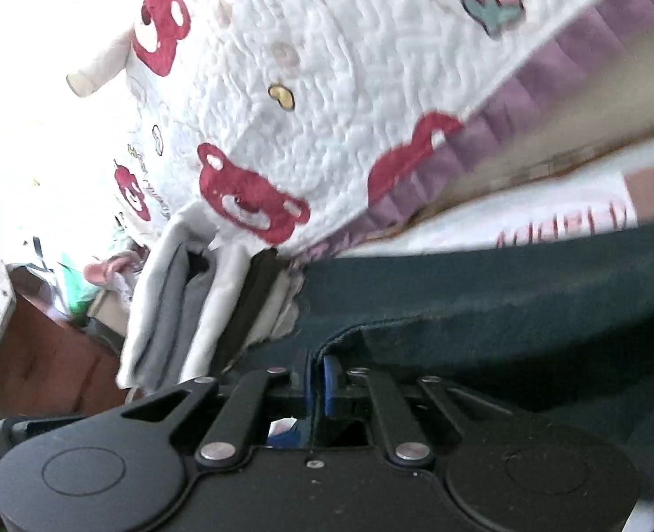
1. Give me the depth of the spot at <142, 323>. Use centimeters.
43.9 cm
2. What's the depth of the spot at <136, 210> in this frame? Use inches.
36.6 in
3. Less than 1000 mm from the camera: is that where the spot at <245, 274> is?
Yes
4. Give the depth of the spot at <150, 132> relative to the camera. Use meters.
0.579 m
